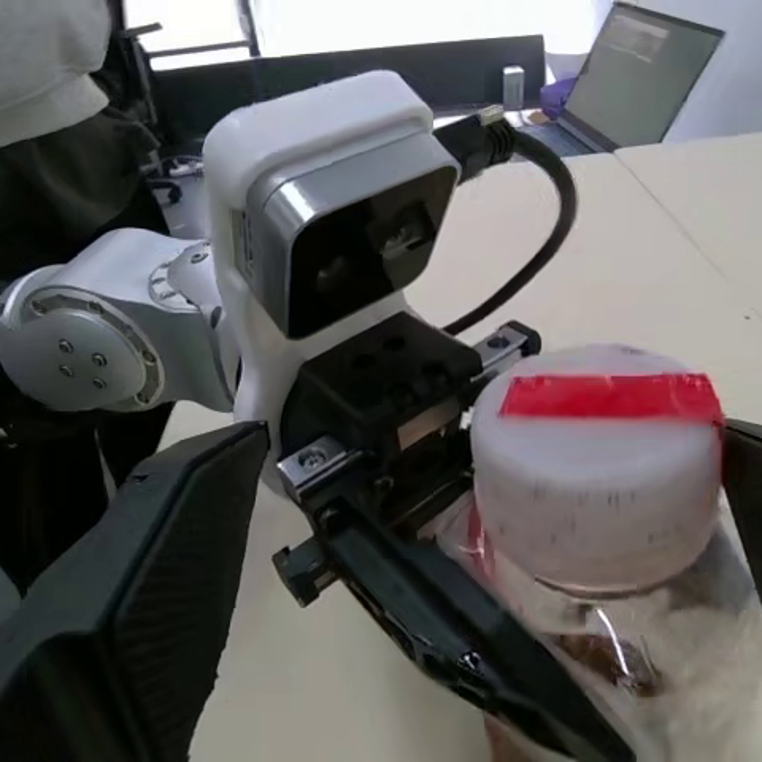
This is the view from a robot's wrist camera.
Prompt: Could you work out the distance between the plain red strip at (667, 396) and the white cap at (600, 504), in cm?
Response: 2.2 cm

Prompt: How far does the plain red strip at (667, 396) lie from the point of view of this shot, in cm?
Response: 9.9 cm

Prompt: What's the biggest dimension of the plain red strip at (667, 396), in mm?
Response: 34 mm

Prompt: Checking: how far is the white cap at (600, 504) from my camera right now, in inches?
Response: 3.6 in

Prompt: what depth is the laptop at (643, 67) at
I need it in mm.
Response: 900 mm

